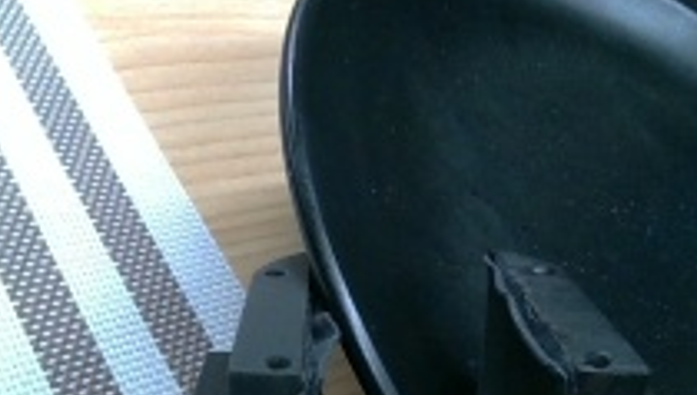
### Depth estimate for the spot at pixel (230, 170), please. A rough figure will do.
From the viewpoint of this photo, the spot at pixel (230, 170) is 19 centimetres away.

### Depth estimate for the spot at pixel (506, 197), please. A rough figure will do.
From the viewpoint of this photo, the spot at pixel (506, 197) is 18 centimetres away.

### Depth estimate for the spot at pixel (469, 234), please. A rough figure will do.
From the viewpoint of this photo, the spot at pixel (469, 234) is 16 centimetres away.

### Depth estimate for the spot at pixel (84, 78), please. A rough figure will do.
From the viewpoint of this photo, the spot at pixel (84, 78) is 19 centimetres away.

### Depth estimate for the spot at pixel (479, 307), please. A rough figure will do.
From the viewpoint of this photo, the spot at pixel (479, 307) is 15 centimetres away.

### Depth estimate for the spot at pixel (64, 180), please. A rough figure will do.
From the viewpoint of this photo, the spot at pixel (64, 180) is 16 centimetres away.

